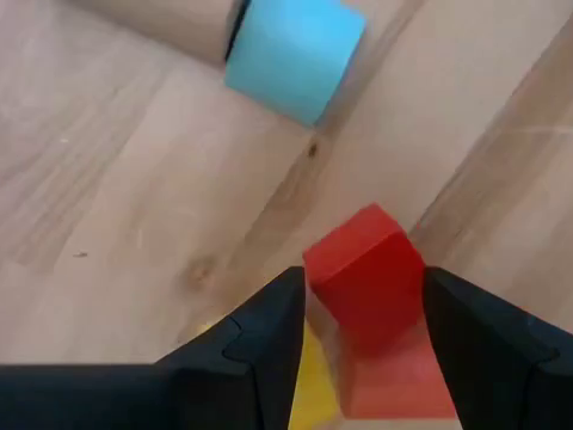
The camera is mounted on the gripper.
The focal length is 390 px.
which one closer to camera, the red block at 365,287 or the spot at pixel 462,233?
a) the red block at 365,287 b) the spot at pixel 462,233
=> a) the red block at 365,287
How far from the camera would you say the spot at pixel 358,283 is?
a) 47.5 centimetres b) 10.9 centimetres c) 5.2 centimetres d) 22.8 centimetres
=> b) 10.9 centimetres
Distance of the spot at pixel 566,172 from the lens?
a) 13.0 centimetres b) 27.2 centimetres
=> a) 13.0 centimetres
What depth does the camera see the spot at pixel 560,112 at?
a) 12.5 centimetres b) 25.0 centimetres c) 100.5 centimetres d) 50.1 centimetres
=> a) 12.5 centimetres
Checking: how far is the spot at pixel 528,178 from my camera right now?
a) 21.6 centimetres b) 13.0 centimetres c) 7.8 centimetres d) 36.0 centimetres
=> b) 13.0 centimetres
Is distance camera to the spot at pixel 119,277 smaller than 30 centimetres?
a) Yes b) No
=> a) Yes
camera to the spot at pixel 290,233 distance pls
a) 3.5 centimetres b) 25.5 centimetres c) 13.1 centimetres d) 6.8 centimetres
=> c) 13.1 centimetres
